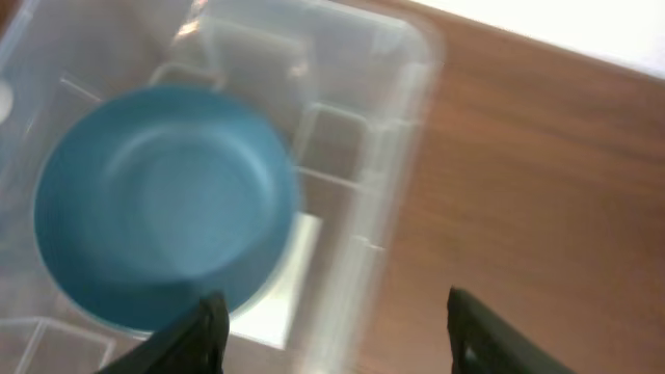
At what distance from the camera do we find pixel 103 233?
0.932ft

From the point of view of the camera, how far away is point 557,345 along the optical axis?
0.303 meters

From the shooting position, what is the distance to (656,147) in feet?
1.131

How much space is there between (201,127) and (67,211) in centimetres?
12.5

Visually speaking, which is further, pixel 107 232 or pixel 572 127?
pixel 572 127

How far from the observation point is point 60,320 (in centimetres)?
30.2

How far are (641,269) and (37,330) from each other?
0.561m

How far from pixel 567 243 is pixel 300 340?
0.884ft

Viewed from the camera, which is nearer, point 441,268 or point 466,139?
point 441,268

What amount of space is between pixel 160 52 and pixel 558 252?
0.442 meters

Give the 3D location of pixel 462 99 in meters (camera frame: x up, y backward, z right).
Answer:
(0.091, -0.354, 0.140)

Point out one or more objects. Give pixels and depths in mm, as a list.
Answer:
- container wall [384,208]: 327 mm
- blue bowl [161,224]: 305 mm

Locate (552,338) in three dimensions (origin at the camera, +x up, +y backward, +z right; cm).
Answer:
(-13.9, -30.4, 20.3)

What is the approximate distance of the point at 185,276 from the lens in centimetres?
29.6

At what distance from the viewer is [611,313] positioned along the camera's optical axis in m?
0.309

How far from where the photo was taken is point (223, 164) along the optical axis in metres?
0.313

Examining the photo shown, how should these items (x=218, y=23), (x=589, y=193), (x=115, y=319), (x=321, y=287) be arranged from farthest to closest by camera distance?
(x=589, y=193), (x=321, y=287), (x=218, y=23), (x=115, y=319)

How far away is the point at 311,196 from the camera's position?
328 mm
